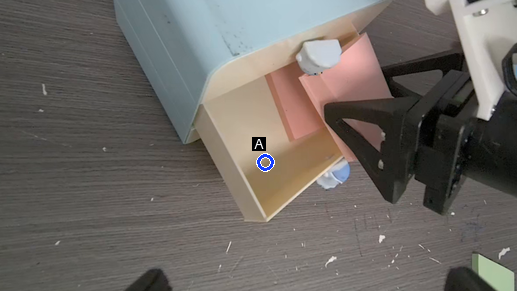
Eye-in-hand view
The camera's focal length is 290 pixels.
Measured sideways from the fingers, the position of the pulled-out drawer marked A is 32 millimeters to the left.
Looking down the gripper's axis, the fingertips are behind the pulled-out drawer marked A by 151 millimeters.
